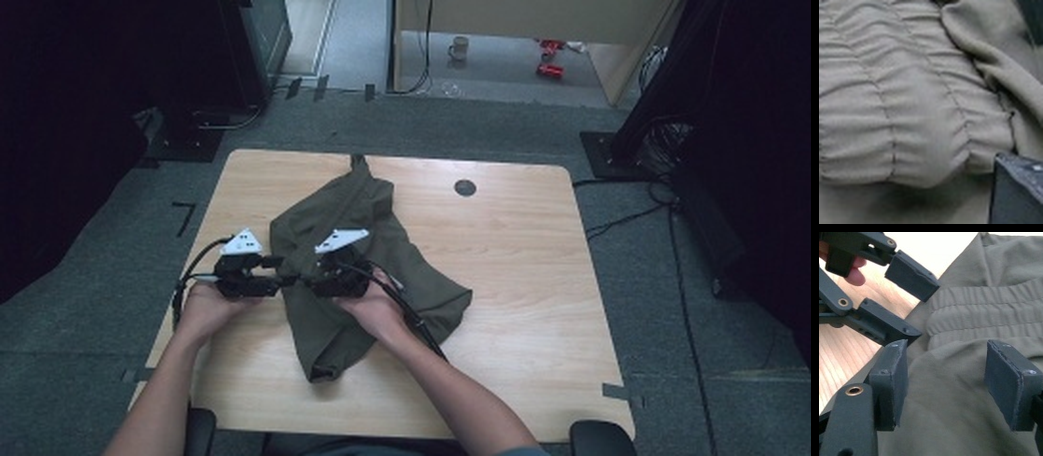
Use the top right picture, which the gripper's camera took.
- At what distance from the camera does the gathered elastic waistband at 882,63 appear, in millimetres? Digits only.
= 102
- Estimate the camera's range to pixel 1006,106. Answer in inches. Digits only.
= 4.5
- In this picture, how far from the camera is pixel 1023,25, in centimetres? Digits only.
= 14.0
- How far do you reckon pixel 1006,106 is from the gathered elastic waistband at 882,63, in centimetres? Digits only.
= 3.1
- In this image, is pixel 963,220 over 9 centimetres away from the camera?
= yep
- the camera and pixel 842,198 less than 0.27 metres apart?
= yep
